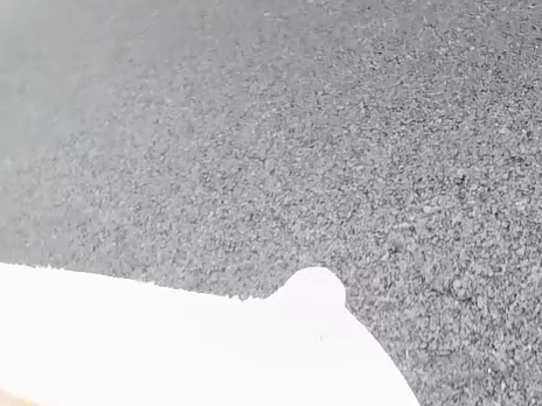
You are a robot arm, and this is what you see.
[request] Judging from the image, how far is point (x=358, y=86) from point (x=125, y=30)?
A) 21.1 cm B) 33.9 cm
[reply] A
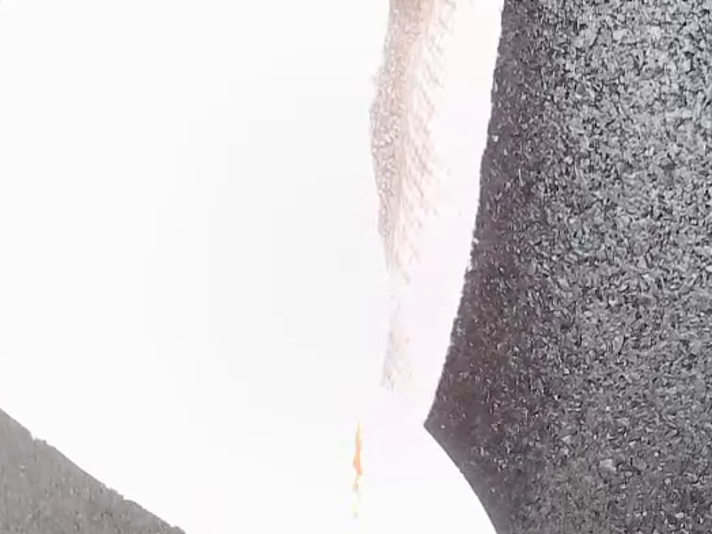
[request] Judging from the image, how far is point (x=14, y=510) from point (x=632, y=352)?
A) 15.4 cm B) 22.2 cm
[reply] B
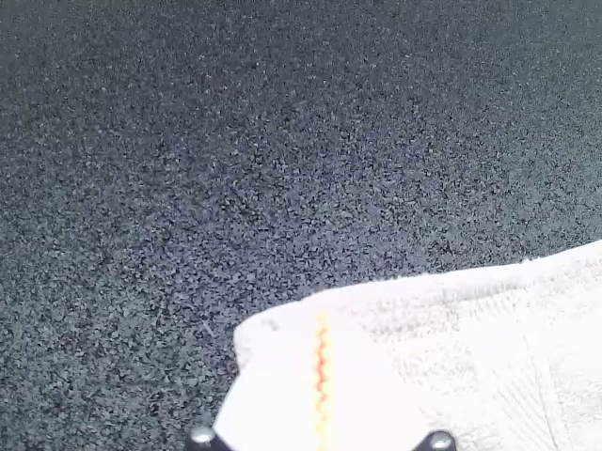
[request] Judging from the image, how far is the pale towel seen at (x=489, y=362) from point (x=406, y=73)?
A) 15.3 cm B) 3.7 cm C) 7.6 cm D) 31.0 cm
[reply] A
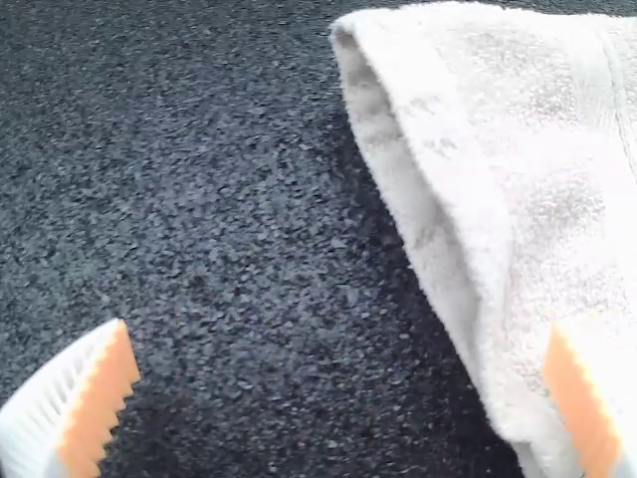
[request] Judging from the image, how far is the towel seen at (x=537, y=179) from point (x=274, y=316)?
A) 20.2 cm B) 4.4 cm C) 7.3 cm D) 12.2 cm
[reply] C
